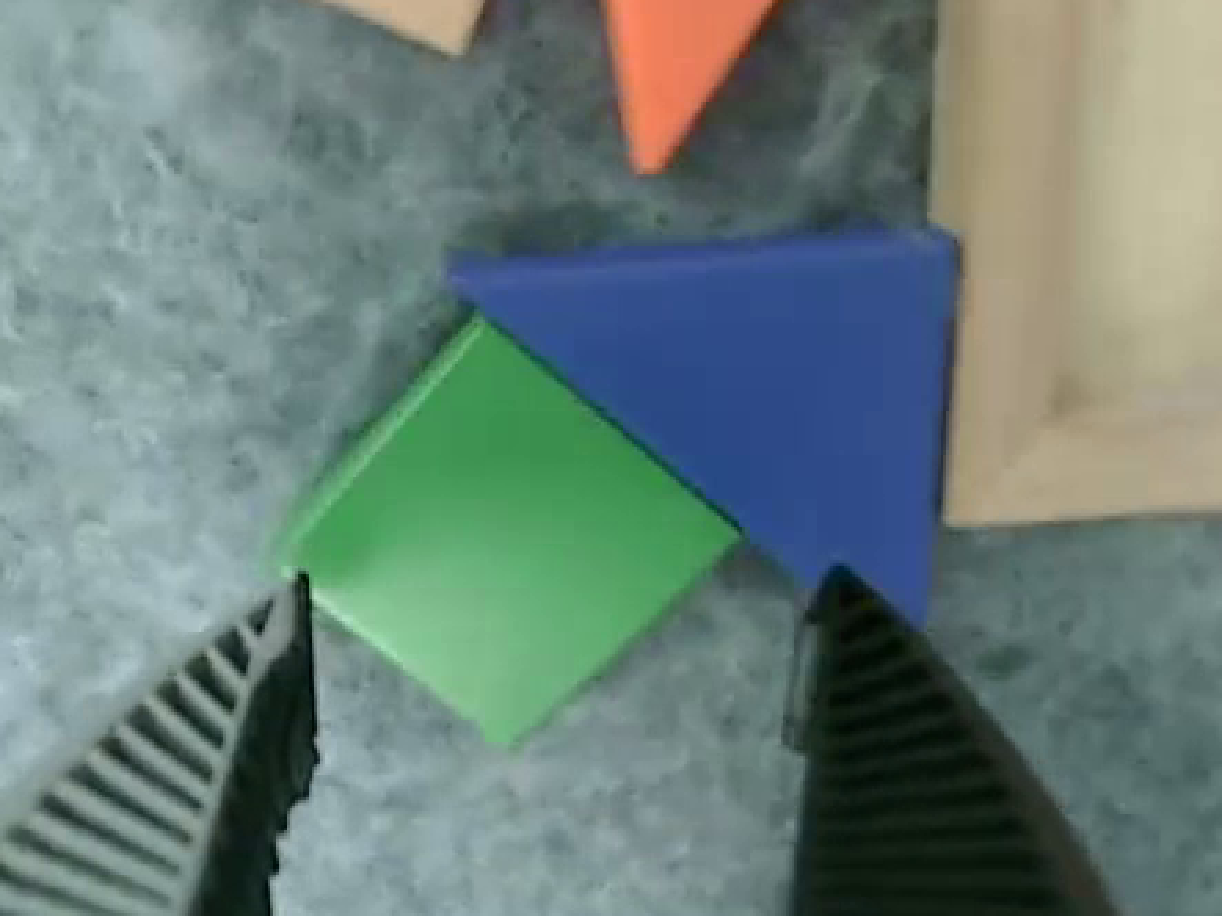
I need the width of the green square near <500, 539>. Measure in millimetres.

35 mm.

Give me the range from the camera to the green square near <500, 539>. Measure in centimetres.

12.9 cm.

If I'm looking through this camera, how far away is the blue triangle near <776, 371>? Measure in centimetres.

12.3 cm.

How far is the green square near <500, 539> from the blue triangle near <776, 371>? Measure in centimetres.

3.2 cm.

